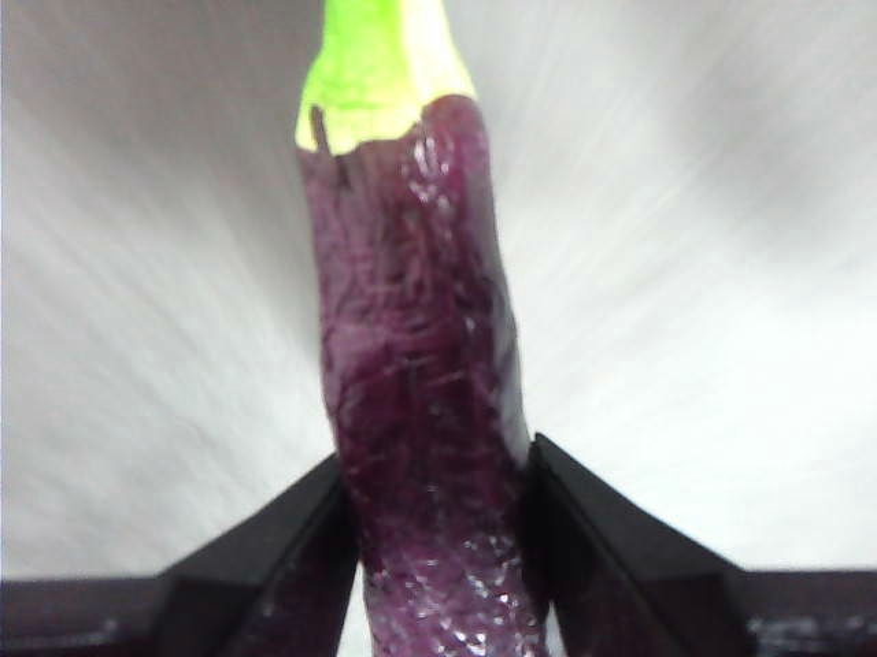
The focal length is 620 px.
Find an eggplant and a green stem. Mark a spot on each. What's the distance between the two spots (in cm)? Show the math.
Eggplant: at (418, 397), depth: about 9.1 cm
Green stem: at (377, 62), depth: about 8.2 cm
Gap across the image: about 4.6 cm
Depth gap = 9.1 - 8.2 = 0.9 cm
Distance = sqrt(gap across the image^2 + depth gap^2) = sqrt(4.6^2 + 0.9^2) = 4.7 cm
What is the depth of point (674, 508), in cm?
26.1
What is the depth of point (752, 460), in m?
0.26
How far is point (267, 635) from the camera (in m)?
0.08
